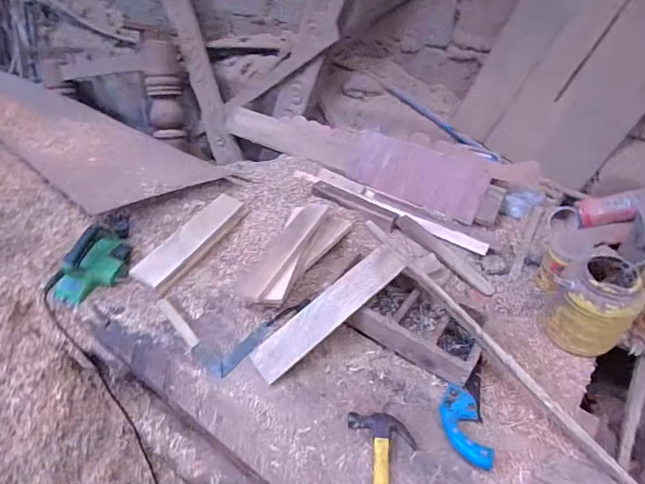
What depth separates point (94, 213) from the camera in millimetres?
1249

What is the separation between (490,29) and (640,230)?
0.727 meters

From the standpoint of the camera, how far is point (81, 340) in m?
1.046

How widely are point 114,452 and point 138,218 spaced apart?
26.52 inches

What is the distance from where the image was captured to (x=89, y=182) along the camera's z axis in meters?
1.306

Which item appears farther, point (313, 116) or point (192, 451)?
point (313, 116)

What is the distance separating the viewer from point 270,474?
763mm

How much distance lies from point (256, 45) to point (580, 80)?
4.146 feet

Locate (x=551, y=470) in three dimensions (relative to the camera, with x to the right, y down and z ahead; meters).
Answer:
(0.417, 0.418, 0.752)

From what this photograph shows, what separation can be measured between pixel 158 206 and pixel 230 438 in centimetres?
73.5

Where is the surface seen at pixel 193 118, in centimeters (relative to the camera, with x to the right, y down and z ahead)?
(-63.6, -60.6, 202.9)

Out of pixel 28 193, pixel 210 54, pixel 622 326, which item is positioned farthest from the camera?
pixel 210 54

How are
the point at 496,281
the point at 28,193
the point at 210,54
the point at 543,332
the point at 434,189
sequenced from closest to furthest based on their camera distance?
1. the point at 543,332
2. the point at 496,281
3. the point at 434,189
4. the point at 28,193
5. the point at 210,54

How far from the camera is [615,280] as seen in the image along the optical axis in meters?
0.866

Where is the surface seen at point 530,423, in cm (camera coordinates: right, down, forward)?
(42.2, 36.8, 83.5)

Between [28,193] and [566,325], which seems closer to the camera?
[566,325]

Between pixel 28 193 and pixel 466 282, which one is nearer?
pixel 466 282

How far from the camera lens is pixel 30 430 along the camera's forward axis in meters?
1.046

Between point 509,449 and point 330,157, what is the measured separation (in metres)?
1.117

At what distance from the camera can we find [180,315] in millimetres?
1044

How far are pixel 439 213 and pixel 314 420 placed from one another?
28.03 inches

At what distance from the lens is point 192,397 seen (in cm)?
87.2

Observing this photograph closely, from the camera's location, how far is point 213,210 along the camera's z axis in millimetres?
1290
